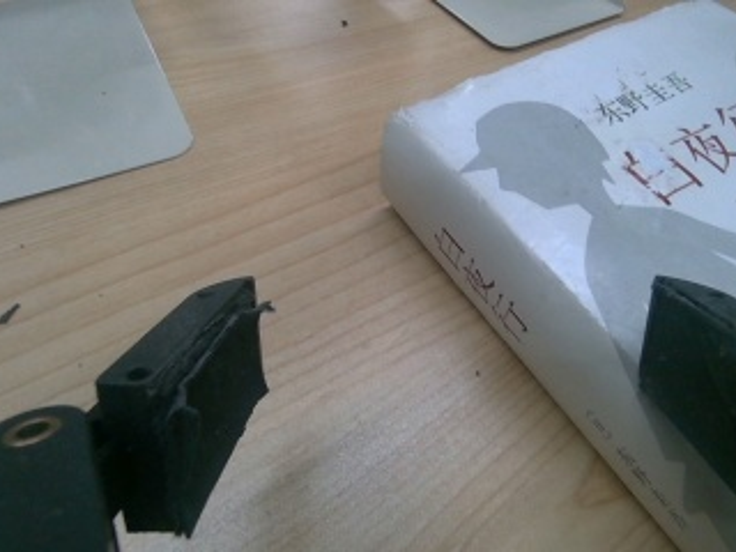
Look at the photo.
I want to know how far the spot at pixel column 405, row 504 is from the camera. around 123 mm
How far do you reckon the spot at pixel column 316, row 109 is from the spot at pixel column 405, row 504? around 153 mm
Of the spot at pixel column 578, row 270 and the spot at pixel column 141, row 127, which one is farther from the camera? the spot at pixel column 141, row 127
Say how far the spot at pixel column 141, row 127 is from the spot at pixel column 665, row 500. around 206 mm
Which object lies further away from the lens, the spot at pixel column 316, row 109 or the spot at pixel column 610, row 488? the spot at pixel column 316, row 109
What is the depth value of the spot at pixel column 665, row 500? around 107 mm
